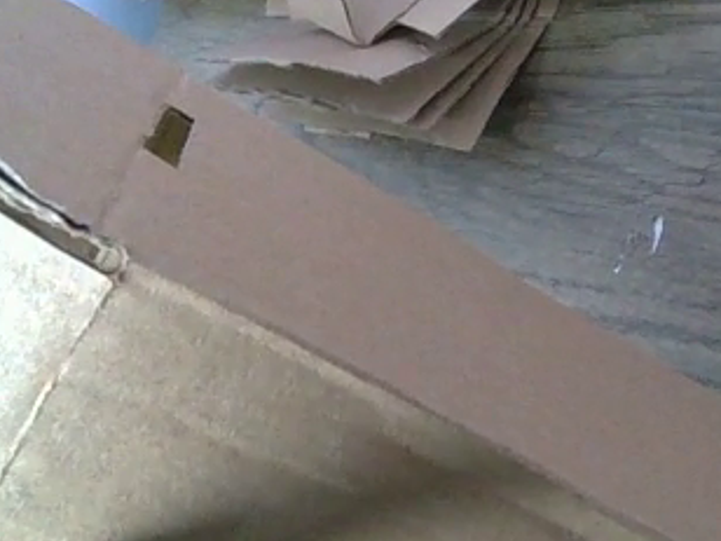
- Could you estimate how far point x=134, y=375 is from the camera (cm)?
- 8.9 centimetres
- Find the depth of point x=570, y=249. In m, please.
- 0.308 metres
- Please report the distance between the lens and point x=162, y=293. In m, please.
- 0.085 metres
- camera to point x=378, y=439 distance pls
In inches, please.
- 3.7 inches
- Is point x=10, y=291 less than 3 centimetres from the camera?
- no
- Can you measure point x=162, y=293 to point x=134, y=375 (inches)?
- 0.4 inches
